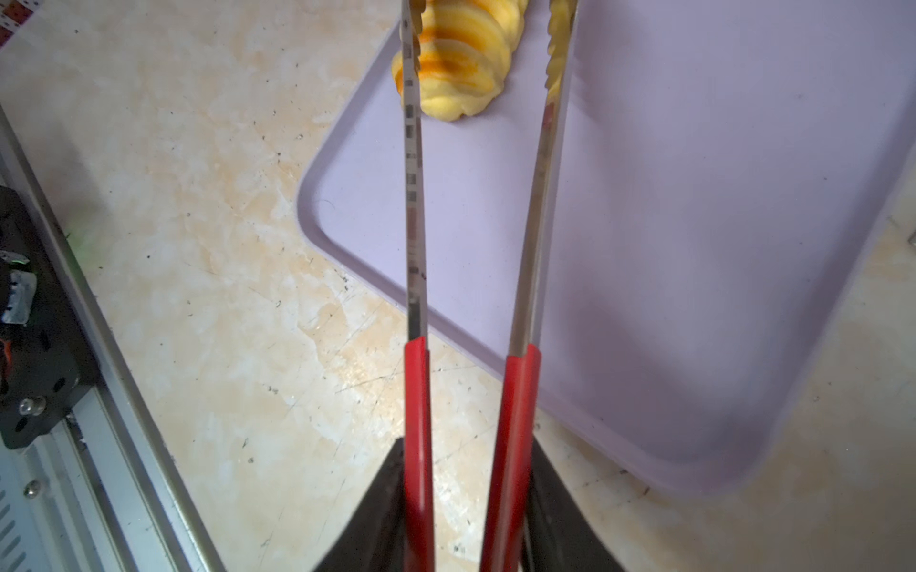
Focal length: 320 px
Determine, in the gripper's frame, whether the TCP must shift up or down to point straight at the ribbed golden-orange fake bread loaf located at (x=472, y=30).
up

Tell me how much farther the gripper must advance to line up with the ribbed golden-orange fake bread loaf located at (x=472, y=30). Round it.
about 13 cm

